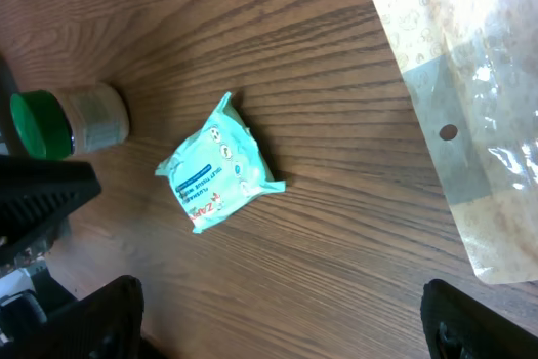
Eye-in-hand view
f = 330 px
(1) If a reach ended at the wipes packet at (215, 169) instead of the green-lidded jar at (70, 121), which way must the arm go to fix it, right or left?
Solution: Left.
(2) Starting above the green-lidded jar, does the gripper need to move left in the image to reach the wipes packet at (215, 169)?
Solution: No.
